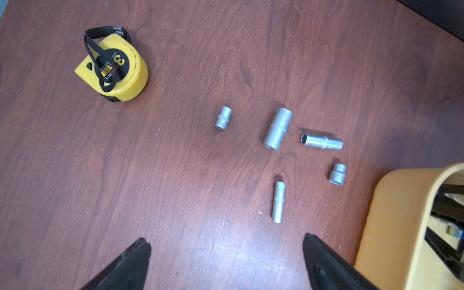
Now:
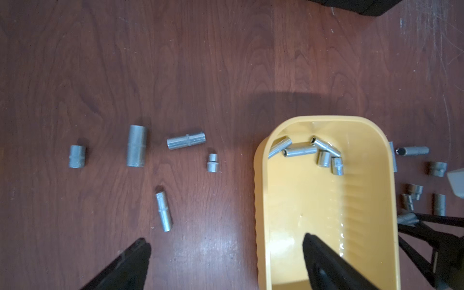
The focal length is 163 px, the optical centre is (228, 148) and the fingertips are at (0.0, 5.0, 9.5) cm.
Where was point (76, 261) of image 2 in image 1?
[186, 214]
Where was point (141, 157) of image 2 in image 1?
[280, 141]
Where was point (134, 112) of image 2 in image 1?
[279, 97]
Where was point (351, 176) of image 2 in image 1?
out of view
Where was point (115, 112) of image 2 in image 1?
[264, 90]
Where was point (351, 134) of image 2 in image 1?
out of view
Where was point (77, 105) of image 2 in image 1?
[235, 72]
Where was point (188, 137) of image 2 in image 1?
[327, 140]
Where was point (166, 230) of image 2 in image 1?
[275, 221]
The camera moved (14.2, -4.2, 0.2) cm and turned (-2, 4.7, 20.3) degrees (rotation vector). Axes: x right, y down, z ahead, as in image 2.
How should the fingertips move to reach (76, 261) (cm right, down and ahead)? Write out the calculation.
Same point in image 1: (186, 214)
Lens distortion: small
Without the rotation = (186, 214) rotated by (2, -4.7, -20.3) degrees = (197, 222)
Parallax in x = 197 - 76 = 121 px
Pixels from centre = 197 - 228 = -31 px
Depth = (focal length * move right - pixels from centre * move ahead) / parallax = (163 * 14.2 - (-31) * 0.2) / 121 = (2314.6 - (-6.2)) / 121 = 2320.8 / 121 = 19.2 cm
Right of the camera ≈ -18.1 cm
Down from the camera ≈ 12.5 cm
From the fingertips = (right, down, depth) - fingertips = (-18.1, 12.5, 19.2) - (0.0, 5.0, 9.5) = (-18.1, 7.5, 9.7) cm
Between the fingers? no
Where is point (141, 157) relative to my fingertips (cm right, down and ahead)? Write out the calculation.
Same point in image 1: (280, 141)
Lens distortion: small
Without the rotation = (280, 141) rotated by (2, -4.7, -20.3) degrees = (260, 121)
Parallax in x = 260 - 141 = 119 px
Pixels from centre = 260 - 228 = 32 px
Depth = (focal length * move right - pixels from centre * move ahead) / parallax = (163 * 14.2 - 32 * 0.2) / 119 = (2314.6 - 6.4) / 119 = 2308.2 / 119 = 19.4 cm
Right of the camera = (x - centre x) * depth / focal length = (141 - 228) * 19.4 / 163 = -10.4 cm
Down from the camera = (y - centre y) * depth / focal length = (157 - 148) * 19.4 / 163 = 1.1 cm
From the fingertips = (right, down, depth) - fingertips = (-10.4, 1.1, 19.4) - (0.0, 5.0, 9.5) = (-10.4, -3.9, 9.9) cm
Between the fingers? no
